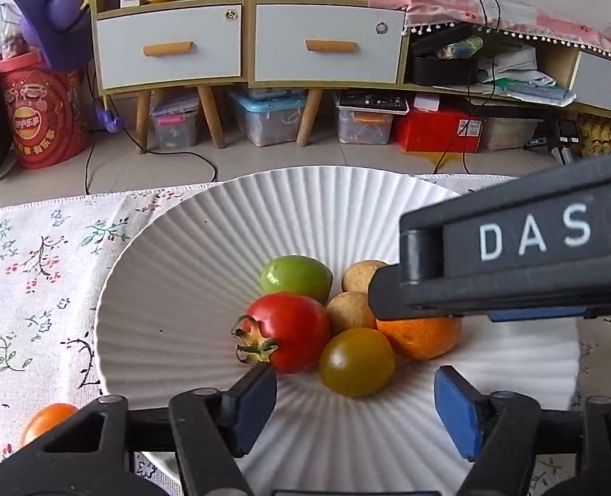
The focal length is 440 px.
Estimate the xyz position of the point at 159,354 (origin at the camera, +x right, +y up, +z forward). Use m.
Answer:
(-0.060, -0.042, 0.167)

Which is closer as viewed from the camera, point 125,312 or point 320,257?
point 125,312

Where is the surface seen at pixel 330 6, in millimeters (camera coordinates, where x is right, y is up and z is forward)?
(43, 575, 920)

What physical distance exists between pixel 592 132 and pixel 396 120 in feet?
2.269

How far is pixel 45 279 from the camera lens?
24.7 centimetres

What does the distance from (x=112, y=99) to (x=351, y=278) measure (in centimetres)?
110.6

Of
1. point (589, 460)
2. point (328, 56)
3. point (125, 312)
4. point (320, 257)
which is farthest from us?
point (328, 56)

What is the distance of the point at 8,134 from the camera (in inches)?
42.03

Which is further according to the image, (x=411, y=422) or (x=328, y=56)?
(x=328, y=56)

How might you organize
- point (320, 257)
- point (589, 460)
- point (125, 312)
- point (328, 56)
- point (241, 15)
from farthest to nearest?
point (328, 56)
point (241, 15)
point (320, 257)
point (125, 312)
point (589, 460)

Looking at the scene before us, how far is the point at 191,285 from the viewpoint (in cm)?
20.7

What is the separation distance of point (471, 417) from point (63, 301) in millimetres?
231

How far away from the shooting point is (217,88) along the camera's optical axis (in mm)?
1088

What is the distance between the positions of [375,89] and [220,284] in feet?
3.386

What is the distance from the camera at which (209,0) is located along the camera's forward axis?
883mm

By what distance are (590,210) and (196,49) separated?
1.066m

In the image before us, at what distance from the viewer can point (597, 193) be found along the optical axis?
0.049 m

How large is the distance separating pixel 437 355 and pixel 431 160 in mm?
1038

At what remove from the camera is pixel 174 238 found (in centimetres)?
22.0

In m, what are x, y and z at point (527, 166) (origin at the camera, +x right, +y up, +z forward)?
(0.648, 0.250, 1.154)

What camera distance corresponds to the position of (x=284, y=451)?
0.138 metres

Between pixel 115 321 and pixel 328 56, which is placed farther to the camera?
pixel 328 56

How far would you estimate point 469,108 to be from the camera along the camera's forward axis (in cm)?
110.4
